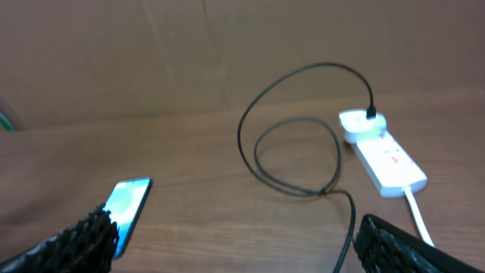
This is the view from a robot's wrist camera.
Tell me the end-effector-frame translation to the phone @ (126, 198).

Left 206 mm; down 215 mm; forward 281 mm

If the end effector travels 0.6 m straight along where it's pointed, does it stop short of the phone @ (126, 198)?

Nope

